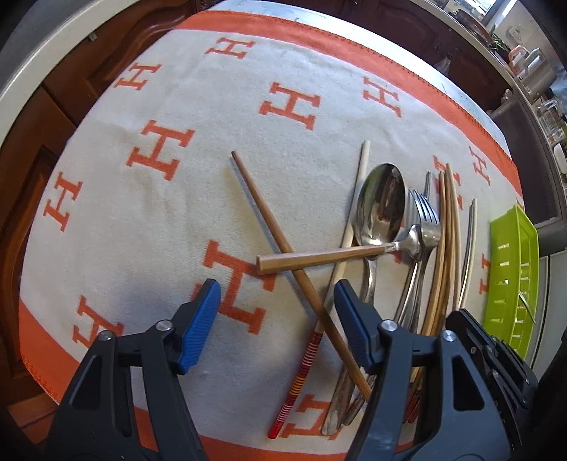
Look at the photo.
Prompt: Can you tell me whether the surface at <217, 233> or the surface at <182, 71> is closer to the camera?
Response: That would be the surface at <217, 233>.

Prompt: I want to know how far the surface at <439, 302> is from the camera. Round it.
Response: Looks like 13 cm.

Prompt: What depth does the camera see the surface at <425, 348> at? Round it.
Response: It's 6 cm away.

